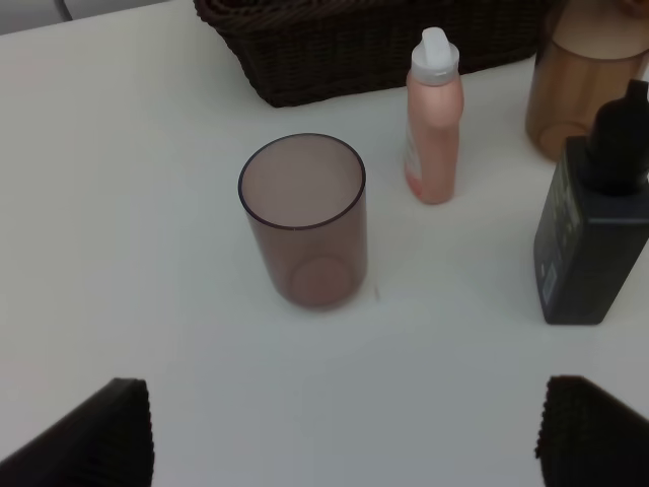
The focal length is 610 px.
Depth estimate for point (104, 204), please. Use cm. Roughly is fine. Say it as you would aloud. Forty-seven centimetres.
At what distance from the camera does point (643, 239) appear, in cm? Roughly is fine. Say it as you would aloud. Thirty centimetres.
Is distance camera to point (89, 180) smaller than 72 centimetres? Yes.
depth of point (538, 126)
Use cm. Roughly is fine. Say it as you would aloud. Forty-six centimetres.
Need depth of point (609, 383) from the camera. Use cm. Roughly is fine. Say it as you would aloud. Thirty-seven centimetres.
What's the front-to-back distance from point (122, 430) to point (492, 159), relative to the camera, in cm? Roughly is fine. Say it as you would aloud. Thirty-eight centimetres.
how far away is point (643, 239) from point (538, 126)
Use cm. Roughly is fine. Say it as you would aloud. Seventeen centimetres.
